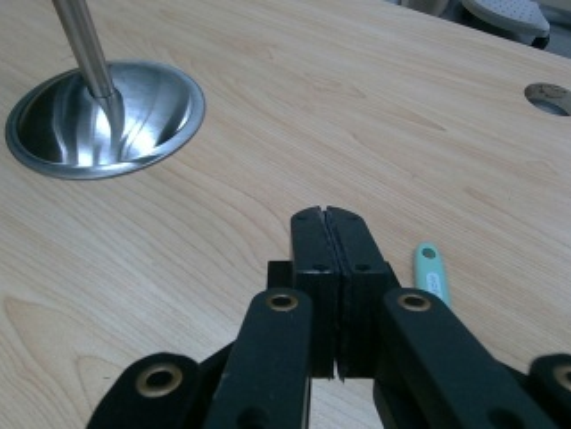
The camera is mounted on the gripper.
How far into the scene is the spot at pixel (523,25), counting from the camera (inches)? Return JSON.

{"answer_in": 59.4}

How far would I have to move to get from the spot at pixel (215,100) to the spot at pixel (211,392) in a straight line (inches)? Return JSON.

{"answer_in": 11.4}

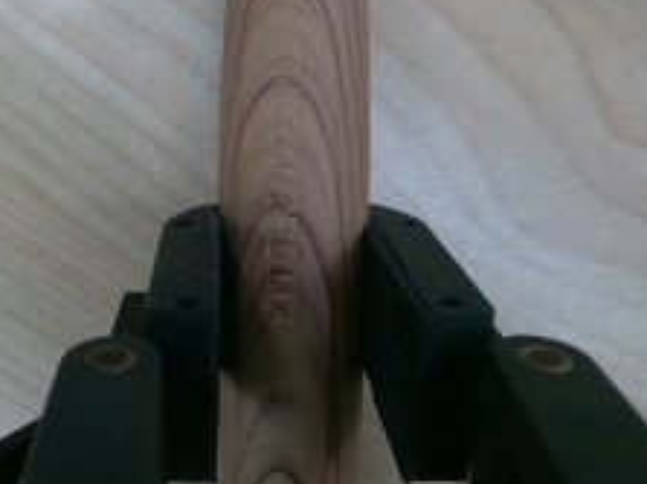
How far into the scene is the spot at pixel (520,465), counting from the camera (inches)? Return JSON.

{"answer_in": 2.6}

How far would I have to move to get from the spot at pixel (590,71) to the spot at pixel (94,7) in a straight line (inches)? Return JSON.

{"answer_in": 3.6}

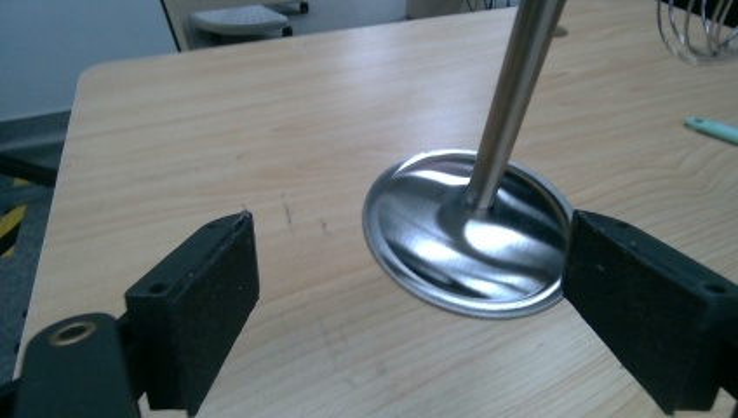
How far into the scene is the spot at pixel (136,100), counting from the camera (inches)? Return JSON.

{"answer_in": 13.8}

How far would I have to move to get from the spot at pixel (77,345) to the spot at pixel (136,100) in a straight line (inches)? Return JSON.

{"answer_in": 14.3}

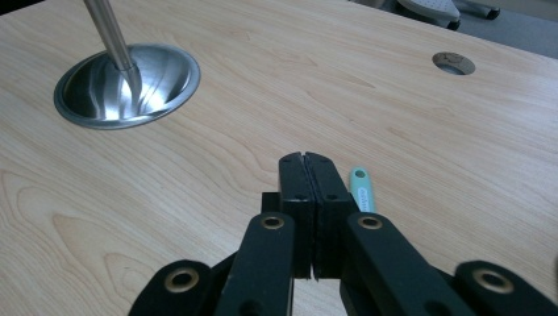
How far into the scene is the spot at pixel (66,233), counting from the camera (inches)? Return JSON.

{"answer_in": 7.8}

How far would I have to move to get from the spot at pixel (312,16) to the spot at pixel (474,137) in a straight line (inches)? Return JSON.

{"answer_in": 10.7}

